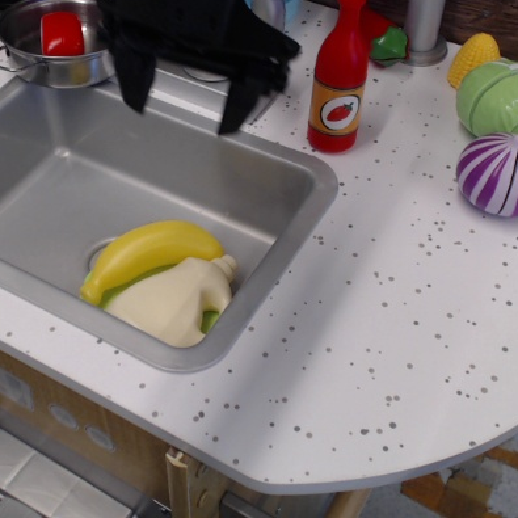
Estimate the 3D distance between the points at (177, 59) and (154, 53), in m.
0.01
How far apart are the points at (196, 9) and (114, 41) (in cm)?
5.1
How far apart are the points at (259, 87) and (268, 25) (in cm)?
3.1
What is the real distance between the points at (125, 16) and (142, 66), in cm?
3.6
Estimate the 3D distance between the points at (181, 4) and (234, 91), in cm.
5.6
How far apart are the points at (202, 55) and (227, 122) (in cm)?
4.2
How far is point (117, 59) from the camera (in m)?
0.41
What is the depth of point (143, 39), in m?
0.40
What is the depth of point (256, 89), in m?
0.40
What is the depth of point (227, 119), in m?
0.43
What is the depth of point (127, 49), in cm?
39.8
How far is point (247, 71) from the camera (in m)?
0.40
